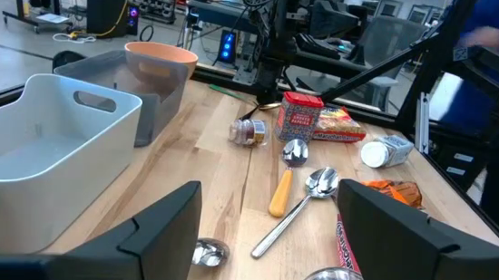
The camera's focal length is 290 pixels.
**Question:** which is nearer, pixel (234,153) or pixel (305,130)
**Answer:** Pixel (234,153)

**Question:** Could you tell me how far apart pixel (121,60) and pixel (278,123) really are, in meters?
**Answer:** 0.313 m

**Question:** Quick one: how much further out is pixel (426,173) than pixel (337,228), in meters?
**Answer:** 0.218 m

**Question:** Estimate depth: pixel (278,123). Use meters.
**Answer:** 0.542 m

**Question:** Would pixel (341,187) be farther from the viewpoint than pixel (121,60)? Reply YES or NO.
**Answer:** NO

